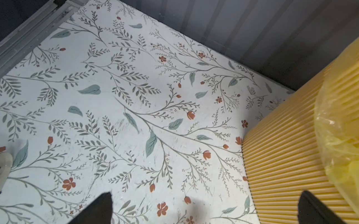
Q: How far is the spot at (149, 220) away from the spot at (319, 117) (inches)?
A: approx 9.8 inches
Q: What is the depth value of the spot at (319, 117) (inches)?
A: It's 6.7 inches away.
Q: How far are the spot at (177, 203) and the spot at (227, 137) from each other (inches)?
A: Looks like 5.5 inches.
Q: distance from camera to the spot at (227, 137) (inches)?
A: It's roughly 14.2 inches from the lens.
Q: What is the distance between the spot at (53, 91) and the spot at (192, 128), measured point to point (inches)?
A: Roughly 9.0 inches in a straight line.
